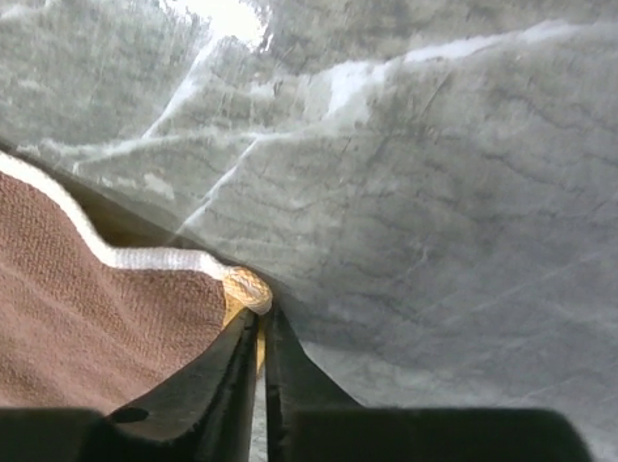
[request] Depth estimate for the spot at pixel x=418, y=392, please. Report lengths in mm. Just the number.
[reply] 150
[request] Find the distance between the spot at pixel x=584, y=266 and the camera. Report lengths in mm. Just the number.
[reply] 113
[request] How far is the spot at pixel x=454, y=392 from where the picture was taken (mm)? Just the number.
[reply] 146
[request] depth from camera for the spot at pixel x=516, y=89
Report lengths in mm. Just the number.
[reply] 96
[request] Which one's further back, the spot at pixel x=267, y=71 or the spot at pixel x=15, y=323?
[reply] spot at pixel x=15, y=323
